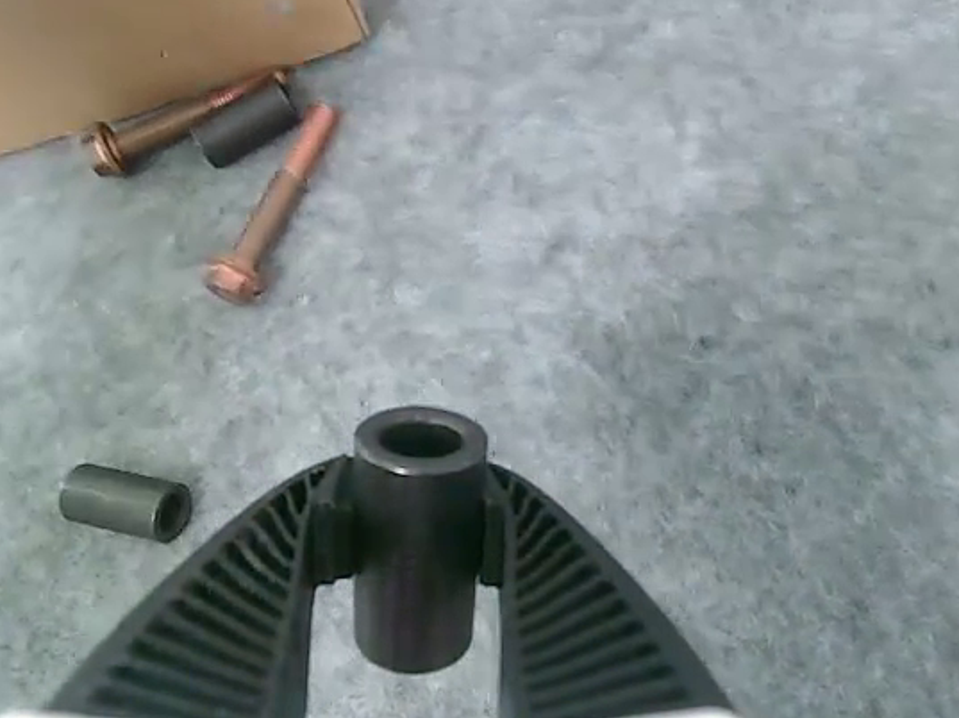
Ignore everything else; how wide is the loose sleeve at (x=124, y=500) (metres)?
0.018m.
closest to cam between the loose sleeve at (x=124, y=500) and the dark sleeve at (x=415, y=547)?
The dark sleeve.
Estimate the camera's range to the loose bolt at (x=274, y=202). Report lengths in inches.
10.4in.
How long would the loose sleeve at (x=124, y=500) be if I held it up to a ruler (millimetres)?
40mm.
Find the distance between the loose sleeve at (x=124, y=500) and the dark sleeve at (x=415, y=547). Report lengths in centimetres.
15.0cm.
